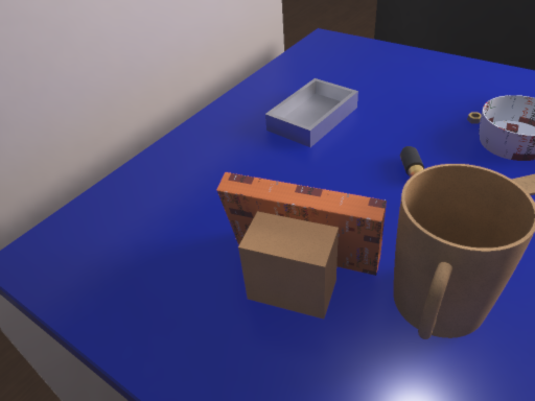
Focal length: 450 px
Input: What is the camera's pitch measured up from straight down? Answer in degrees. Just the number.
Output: 48
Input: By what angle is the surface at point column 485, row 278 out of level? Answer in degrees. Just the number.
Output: 88
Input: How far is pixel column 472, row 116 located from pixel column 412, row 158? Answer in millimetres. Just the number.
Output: 156
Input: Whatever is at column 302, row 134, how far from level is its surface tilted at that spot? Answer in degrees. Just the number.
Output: 89
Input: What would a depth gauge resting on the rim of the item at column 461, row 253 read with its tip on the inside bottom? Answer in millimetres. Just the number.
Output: 112
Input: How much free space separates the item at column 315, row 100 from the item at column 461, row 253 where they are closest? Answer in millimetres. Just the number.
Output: 224
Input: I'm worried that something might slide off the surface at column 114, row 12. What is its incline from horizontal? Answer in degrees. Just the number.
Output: 90
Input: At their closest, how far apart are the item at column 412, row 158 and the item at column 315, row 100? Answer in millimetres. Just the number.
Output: 108
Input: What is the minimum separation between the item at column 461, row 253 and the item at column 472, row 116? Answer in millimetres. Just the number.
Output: 264
